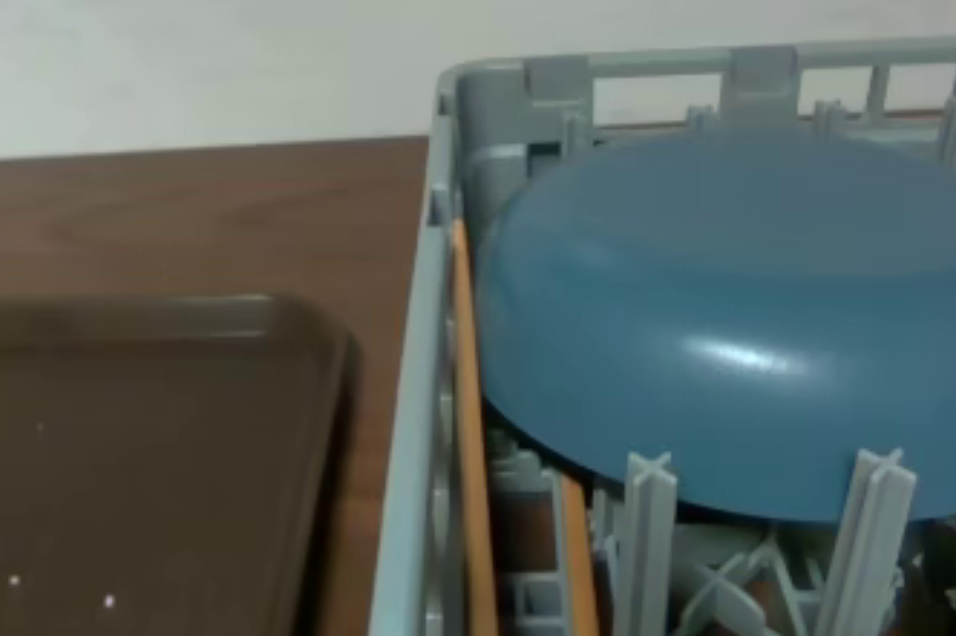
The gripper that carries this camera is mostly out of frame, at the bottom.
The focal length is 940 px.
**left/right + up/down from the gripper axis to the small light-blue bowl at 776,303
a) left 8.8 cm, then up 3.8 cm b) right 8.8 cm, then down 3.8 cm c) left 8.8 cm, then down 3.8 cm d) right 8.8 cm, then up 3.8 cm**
b

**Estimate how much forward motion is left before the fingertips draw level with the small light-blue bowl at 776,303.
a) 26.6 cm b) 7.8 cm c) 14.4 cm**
c

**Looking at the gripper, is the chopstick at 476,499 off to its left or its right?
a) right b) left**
a

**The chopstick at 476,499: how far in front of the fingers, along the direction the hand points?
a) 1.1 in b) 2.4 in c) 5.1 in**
c

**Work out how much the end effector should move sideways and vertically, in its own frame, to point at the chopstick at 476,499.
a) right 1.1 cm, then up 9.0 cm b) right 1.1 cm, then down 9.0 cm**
b

